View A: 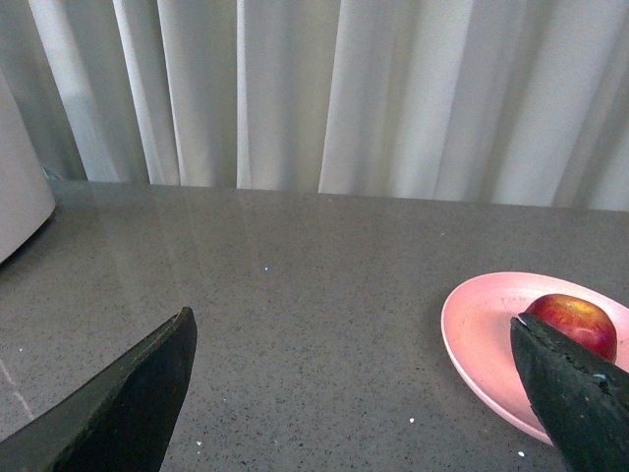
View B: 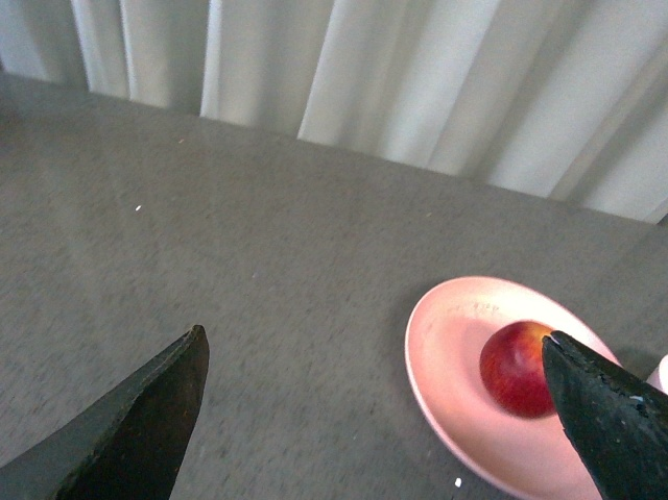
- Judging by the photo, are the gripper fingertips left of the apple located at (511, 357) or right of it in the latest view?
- Left
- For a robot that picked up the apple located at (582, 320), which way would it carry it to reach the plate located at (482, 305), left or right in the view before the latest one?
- Left
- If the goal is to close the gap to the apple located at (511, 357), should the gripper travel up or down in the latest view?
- Down
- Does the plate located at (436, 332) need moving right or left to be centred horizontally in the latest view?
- Left
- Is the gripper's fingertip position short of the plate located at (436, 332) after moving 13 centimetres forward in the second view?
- Yes
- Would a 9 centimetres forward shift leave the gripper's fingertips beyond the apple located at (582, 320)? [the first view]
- No
